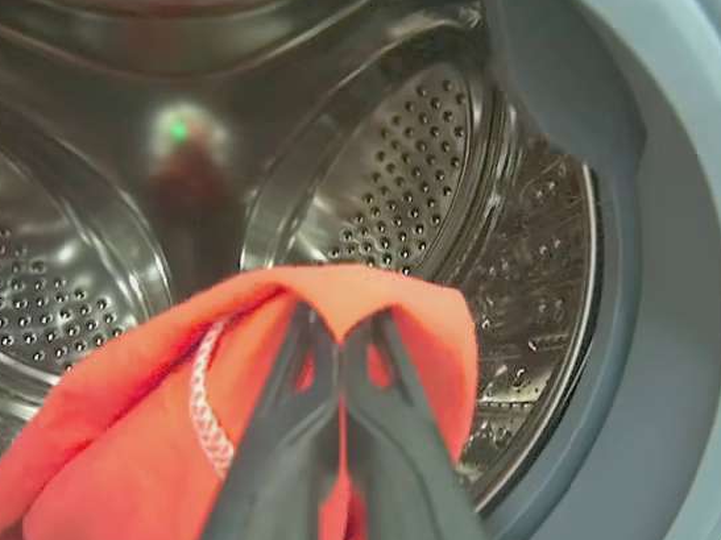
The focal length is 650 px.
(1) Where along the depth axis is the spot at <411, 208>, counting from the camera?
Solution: approximately 489 millimetres
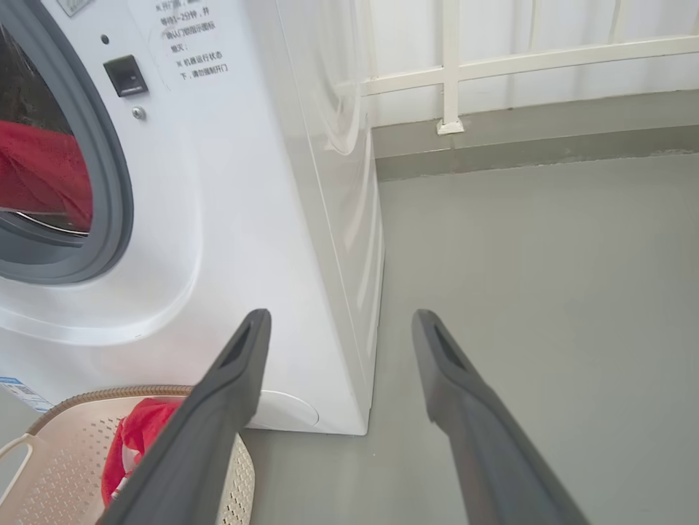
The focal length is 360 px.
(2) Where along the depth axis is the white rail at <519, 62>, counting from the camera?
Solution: approximately 818 millimetres
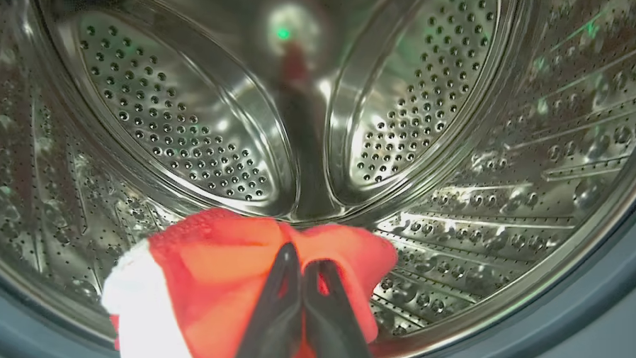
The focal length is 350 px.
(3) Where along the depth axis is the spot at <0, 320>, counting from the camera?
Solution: approximately 136 millimetres
